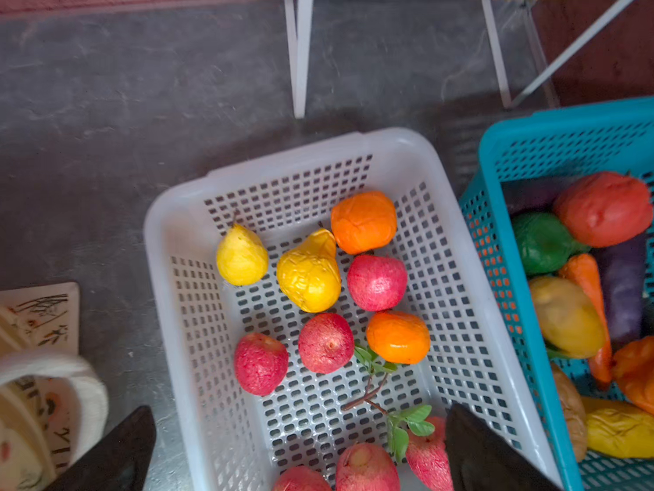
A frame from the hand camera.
[request] Sweeping the yellow fruit located at (308, 271) farther from the eggplant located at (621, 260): fingers go on which side of the yellow fruit located at (308, 271), right or left, in the camera view?
[reply] Right.
[request] If the camera had to face the eggplant squarely, which way would it rotate, left or right?
[reply] Right.
